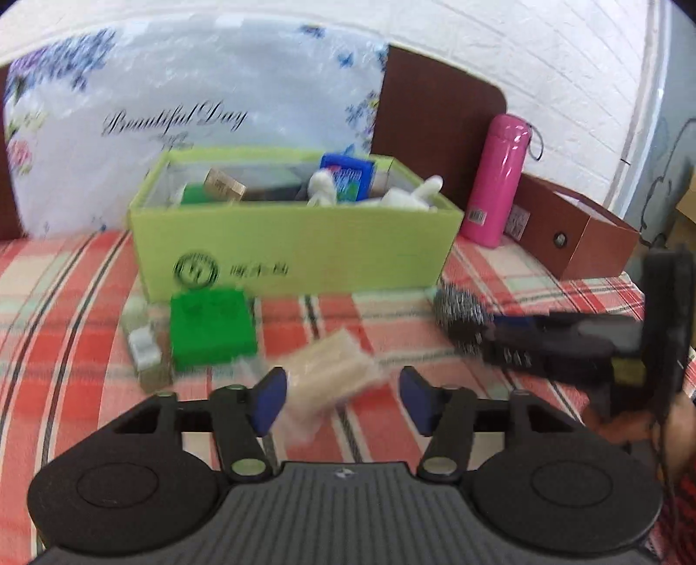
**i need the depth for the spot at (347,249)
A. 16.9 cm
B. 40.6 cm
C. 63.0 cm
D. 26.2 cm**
D

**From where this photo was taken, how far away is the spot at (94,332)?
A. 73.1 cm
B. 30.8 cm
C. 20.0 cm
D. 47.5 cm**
C

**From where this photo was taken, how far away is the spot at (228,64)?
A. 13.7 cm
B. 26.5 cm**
B

